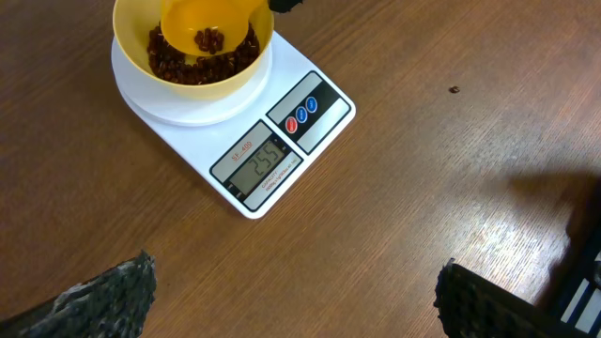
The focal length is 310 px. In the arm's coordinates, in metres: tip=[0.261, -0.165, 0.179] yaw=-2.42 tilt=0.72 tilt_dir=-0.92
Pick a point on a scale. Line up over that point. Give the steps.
Scale: at (272, 149)
Going straight down, the gripper lands at: (284, 259)
Error right in the image ≈ -0.013 m
Error up in the image ≈ 0.098 m
Image right, in the arm's axes = (cos(yaw), sin(yaw)) = (cos(-2.42), sin(-2.42)) = (-0.751, -0.661)
Image up, in the arm's axes = (-sin(yaw), cos(yaw)) = (0.661, -0.751)
Move = error right · image right + error up · image up = -0.013 · (-0.751, -0.661) + 0.098 · (0.661, -0.751) = (0.075, -0.065) m
Goal = tip + move = (0.261, -0.165) + (0.075, -0.065) = (0.336, -0.230) m
Distance to move = √(0.075² + (-0.065)²) = 0.099 m
Lined up to begin with (within 0.02 m)? 0.099 ≥ 0.02, so no
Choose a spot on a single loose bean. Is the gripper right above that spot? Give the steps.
Single loose bean: at (454, 91)
Going straight down, the gripper lands at: (284, 259)
Error right in the image ≈ 0.184 m
Error up in the image ≈ 0.182 m
Image right, in the arm's axes = (cos(yaw), sin(yaw)) = (cos(-2.42), sin(-2.42)) = (-0.751, -0.661)
Image up, in the arm's axes = (-sin(yaw), cos(yaw)) = (0.661, -0.751)
Move = error right · image right + error up · image up = 0.184 · (-0.751, -0.661) + 0.182 · (0.661, -0.751) = (-0.018, -0.258) m
Goal = tip + move = (0.261, -0.165) + (-0.018, -0.258) = (0.243, -0.423) m
Distance to move = √((-0.018)² + (-0.258)²) = 0.259 m
Lined up (within 0.02 m)? 0.259 ≥ 0.02, so no
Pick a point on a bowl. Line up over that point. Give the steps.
Bowl: at (192, 76)
Going straight down, the gripper lands at: (284, 259)
Error right in the image ≈ -0.083 m
Error up in the image ≈ 0.149 m
Image right, in the arm's axes = (cos(yaw), sin(yaw)) = (cos(-2.42), sin(-2.42)) = (-0.751, -0.661)
Image up, in the arm's axes = (-sin(yaw), cos(yaw)) = (0.661, -0.751)
Move = error right · image right + error up · image up = -0.083 · (-0.751, -0.661) + 0.149 · (0.661, -0.751) = (0.161, -0.057) m
Goal = tip + move = (0.261, -0.165) + (0.161, -0.057) = (0.422, -0.222) m
Distance to move = √(0.161² + (-0.057)²) = 0.171 m
Lined up to begin with (within 0.02 m)? 0.171 ≥ 0.02, so no
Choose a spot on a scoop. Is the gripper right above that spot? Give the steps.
Scoop: at (208, 22)
Going straight down, the gripper lands at: (284, 259)
Error right in the image ≈ -0.069 m
Error up in the image ≈ 0.188 m
Image right, in the arm's axes = (cos(yaw), sin(yaw)) = (cos(-2.42), sin(-2.42)) = (-0.751, -0.661)
Image up, in the arm's axes = (-sin(yaw), cos(yaw)) = (0.661, -0.751)
Move = error right · image right + error up · image up = -0.069 · (-0.751, -0.661) + 0.188 · (0.661, -0.751) = (0.176, -0.096) m
Goal = tip + move = (0.261, -0.165) + (0.176, -0.096) = (0.437, -0.261) m
Distance to move = √(0.176² + (-0.096)²) = 0.200 m
Lined up (within 0.02 m)? 0.200 ≥ 0.02, so no
